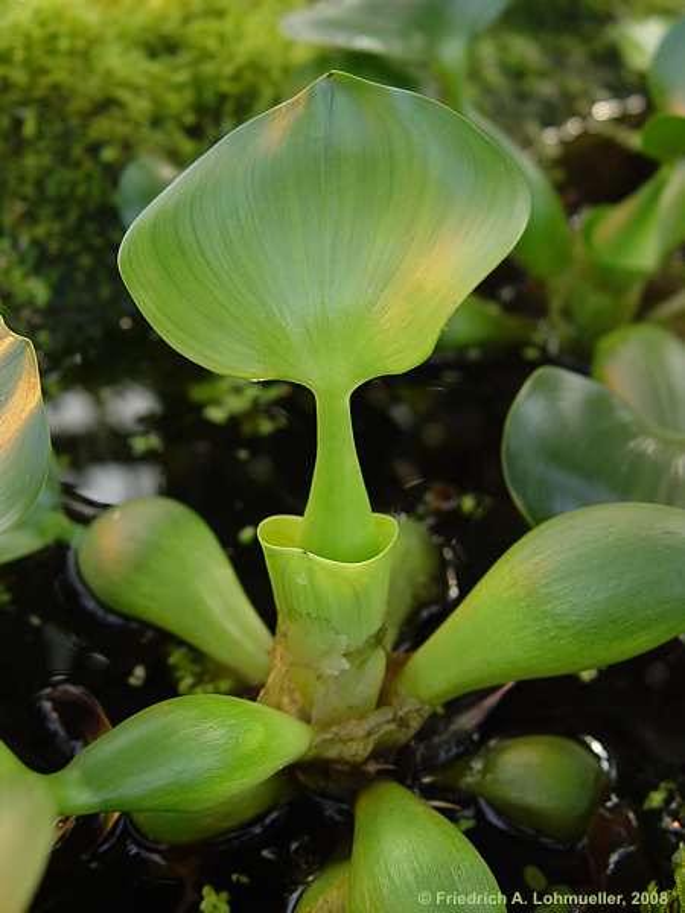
depth of the green bulbous float at (x=181, y=758)
In inches, please. Digits only. 12.6
Measure the straight-line distance from pixel (x=647, y=443) to the green bulbous float at (x=181, y=758). In inches, please. Digits only. 5.7
Determine the distance from pixel (x=343, y=344) to the pale green stem at (x=338, y=489). In inches, please. Digits only. 1.2
I wonder if the pale green stem is further away from the camera than pixel (x=647, y=443). no
distance from camera to pixel (x=189, y=332)? In inches, please. Digits only. 12.4
camera to pixel (x=369, y=334) distance pls
In inches, please. Digits only. 12.4
Camera distance of pixel (x=343, y=344)? In inches, please. Digits only. 12.3
Based on this photo, what's the distance between pixel (x=369, y=334) and pixel (x=189, y=332)? In inches, please. Digits only. 1.3
